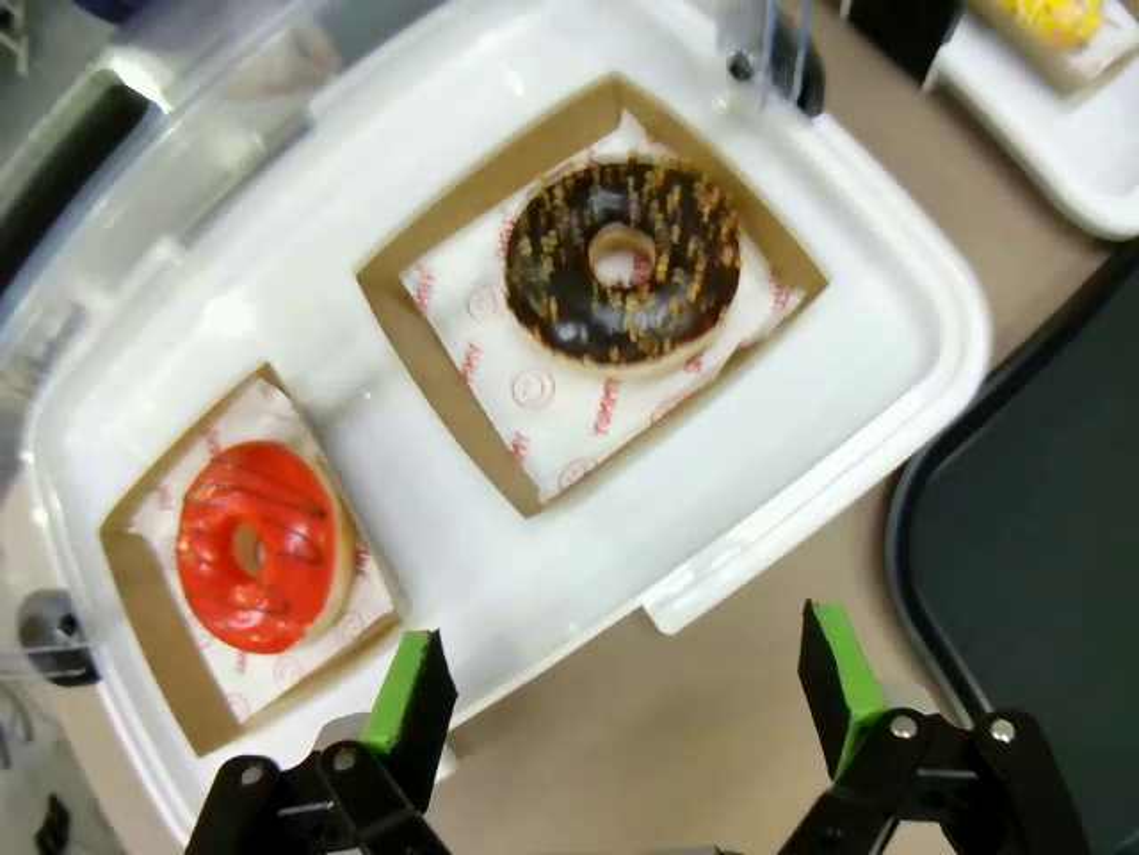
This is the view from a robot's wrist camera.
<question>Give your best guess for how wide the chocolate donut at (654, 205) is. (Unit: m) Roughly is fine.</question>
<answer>Approximately 0.09 m.</answer>
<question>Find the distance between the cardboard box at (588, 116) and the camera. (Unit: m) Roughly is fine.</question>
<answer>Approximately 0.26 m.</answer>
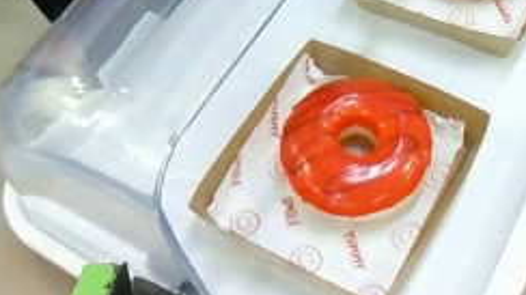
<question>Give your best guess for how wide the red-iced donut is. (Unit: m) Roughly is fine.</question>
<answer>Approximately 0.09 m.</answer>
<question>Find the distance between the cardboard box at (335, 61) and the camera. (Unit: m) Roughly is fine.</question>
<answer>Approximately 0.51 m.</answer>
